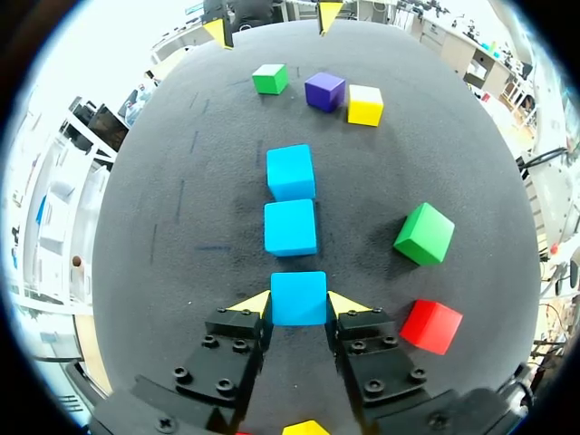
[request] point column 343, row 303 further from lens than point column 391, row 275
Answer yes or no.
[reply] no
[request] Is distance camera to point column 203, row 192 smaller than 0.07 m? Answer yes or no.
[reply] no
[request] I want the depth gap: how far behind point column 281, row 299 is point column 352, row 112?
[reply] about 0.054 m
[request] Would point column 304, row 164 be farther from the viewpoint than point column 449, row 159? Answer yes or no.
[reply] no
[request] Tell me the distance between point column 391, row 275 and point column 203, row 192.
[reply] about 0.174 m
